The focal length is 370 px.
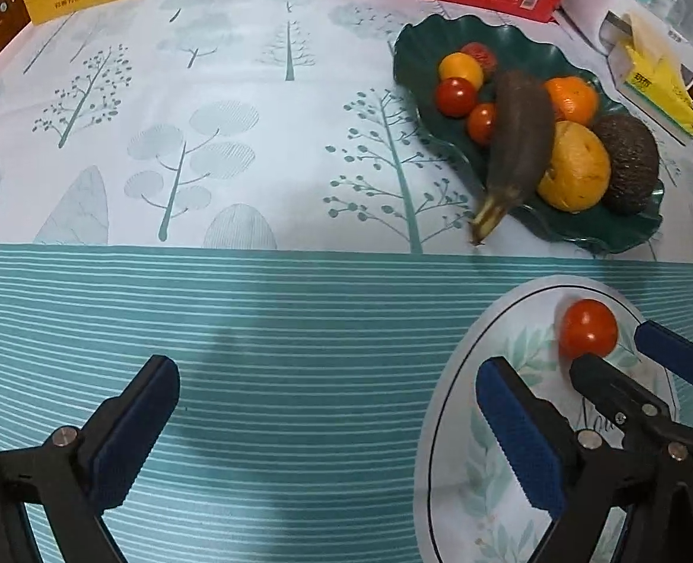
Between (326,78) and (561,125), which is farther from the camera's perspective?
(326,78)

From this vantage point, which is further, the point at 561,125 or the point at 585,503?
the point at 561,125

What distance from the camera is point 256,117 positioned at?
0.203 meters

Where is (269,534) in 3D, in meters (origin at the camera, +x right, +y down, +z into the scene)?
(-0.030, 0.105, 0.122)

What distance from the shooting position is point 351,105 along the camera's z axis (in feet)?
0.712

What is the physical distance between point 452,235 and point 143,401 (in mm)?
162

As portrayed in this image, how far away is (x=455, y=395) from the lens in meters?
0.155

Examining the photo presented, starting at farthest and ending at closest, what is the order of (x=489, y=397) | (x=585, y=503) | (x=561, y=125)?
(x=561, y=125) > (x=489, y=397) > (x=585, y=503)

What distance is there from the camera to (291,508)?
0.418 feet

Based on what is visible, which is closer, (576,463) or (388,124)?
(576,463)

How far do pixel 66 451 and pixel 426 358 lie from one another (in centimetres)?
14.2

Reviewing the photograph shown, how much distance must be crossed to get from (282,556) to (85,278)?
160 mm

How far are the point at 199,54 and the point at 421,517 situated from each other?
1.073ft

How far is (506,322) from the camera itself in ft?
0.565

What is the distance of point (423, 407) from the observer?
15.2cm

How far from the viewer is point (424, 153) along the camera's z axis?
208mm

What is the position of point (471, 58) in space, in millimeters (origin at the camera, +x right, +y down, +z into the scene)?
(91, -155, 212)

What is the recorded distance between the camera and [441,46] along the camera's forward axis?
0.796 ft

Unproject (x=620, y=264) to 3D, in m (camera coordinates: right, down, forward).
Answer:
(0.190, -0.008, 0.200)

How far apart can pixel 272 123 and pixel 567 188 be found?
17.7 centimetres

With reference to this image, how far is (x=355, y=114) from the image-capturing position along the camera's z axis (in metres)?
0.214

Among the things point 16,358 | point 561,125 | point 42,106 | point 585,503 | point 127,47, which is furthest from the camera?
point 127,47

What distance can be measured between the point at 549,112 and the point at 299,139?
14.5 centimetres
